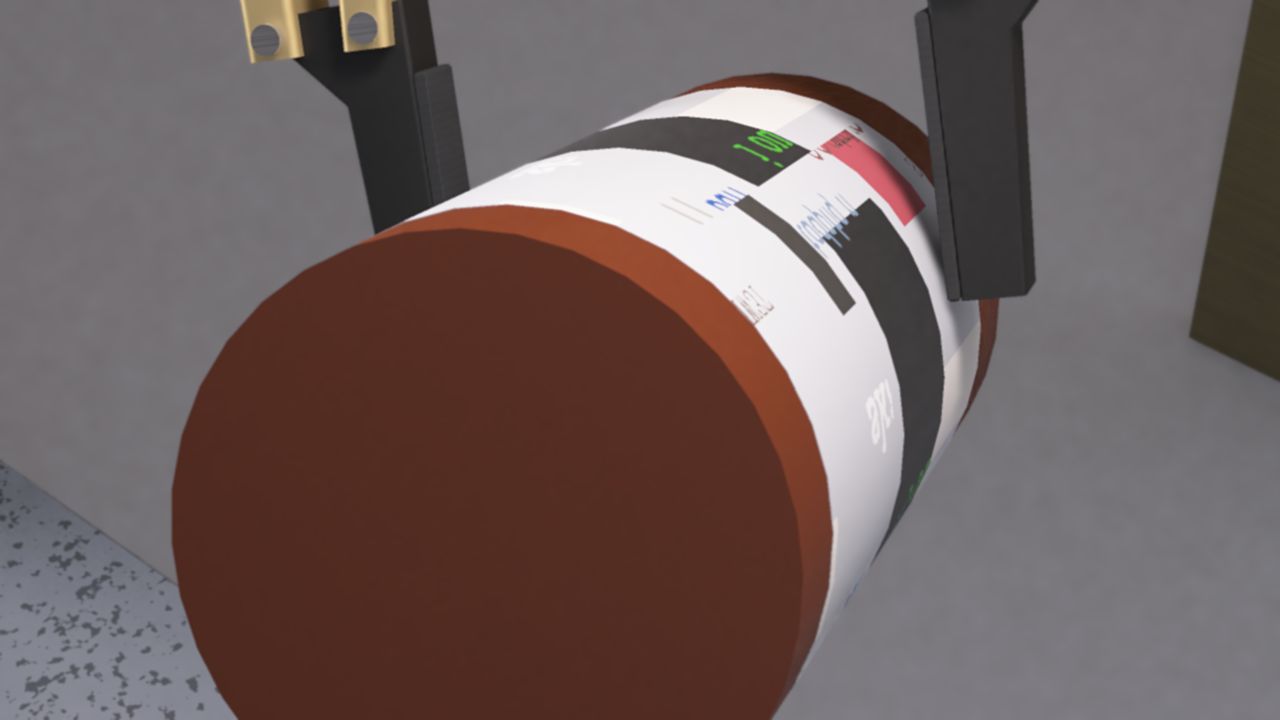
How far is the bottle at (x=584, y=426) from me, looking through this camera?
About 10.2 inches.
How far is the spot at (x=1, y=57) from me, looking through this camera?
About 96.2 inches.
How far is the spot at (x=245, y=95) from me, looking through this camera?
About 94.4 inches.
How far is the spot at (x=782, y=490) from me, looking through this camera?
About 10.1 inches.
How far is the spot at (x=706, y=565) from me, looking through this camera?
About 10.2 inches.
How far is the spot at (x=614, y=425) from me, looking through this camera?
About 10.2 inches.
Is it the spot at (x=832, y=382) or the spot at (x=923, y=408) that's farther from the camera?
I think the spot at (x=923, y=408).
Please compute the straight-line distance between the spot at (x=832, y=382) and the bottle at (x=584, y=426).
Around 1.4 inches, point to point.
